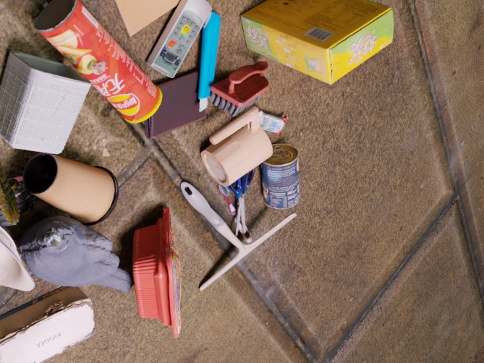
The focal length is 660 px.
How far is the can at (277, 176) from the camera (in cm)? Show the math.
Opposite edges: (278, 143), (281, 208)
True size across the line of sight ~ 13.0 cm
Size in the image = sqrt((281 - 278)**2 + (208 - 143)**2) = 65 px
Distance = focal length * true size / size in the image = 660 * 13.0 / 65 = 132.0 cm
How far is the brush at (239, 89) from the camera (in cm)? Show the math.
Opposite edges: (211, 101), (268, 64)
True size across the line of sight ~ 11.7 cm
Size in the image = sqrt((268 - 211)**2 + (101 - 64)**2) = 68 px
Distance = focal length * true size / size in the image = 660 * 11.7 / 68 = 113.6 cm
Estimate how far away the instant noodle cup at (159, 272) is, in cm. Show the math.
Opposite edges: (169, 210), (172, 332)
True size across the line of sight ~ 20.9 cm
Size in the image = sqrt((172 - 169)**2 + (332 - 210)**2) = 122 px
Distance = focal length * true size / size in the image = 660 * 20.9 / 122 = 113.1 cm
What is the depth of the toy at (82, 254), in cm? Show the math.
Opposite edges: (17, 249), (119, 259)
True size across the line of sight ~ 15.1 cm
Size in the image = sqrt((119 - 17)**2 + (259 - 249)**2) = 102 px
Distance = focal length * true size / size in the image = 660 * 15.1 / 102 = 97.7 cm
